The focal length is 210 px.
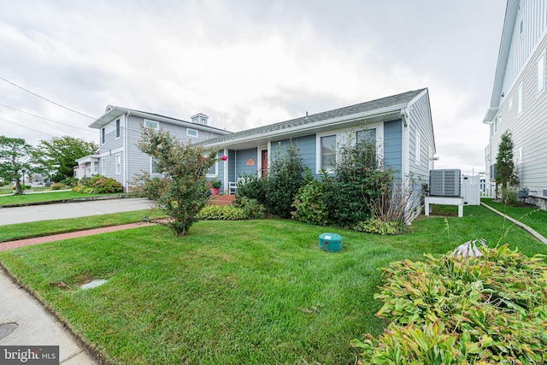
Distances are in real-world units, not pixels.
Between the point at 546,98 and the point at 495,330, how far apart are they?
9.98 metres

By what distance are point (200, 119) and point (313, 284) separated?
1942 cm

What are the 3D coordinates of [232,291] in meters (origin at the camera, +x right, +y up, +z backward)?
(-0.45, -1.20, -2.32)

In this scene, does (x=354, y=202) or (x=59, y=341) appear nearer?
(x=59, y=341)

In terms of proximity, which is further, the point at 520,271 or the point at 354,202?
the point at 354,202

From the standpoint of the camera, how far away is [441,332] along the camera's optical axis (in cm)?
123

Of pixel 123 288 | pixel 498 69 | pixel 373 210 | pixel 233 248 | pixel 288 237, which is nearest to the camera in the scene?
pixel 123 288

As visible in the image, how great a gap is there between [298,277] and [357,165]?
3.88 m

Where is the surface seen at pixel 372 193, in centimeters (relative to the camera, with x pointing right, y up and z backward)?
(246, -28, -527)

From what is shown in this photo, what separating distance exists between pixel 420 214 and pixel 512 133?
802 cm

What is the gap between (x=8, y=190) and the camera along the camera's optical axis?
21.1 meters

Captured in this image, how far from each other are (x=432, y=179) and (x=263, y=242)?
6.65 meters

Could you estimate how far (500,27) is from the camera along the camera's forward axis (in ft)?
30.5

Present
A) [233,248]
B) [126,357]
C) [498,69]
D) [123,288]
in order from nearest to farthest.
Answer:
1. [126,357]
2. [123,288]
3. [233,248]
4. [498,69]

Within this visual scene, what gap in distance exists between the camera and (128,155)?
14398mm

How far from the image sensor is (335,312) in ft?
6.54

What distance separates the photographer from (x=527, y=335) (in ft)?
3.72

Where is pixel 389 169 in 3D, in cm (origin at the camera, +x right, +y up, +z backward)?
(294, 33, -538)

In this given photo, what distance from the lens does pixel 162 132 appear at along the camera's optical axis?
13.6 feet

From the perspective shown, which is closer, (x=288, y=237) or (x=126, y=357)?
(x=126, y=357)

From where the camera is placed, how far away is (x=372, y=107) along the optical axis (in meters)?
6.11

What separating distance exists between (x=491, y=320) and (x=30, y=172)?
2142 centimetres

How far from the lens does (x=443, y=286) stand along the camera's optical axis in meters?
1.70
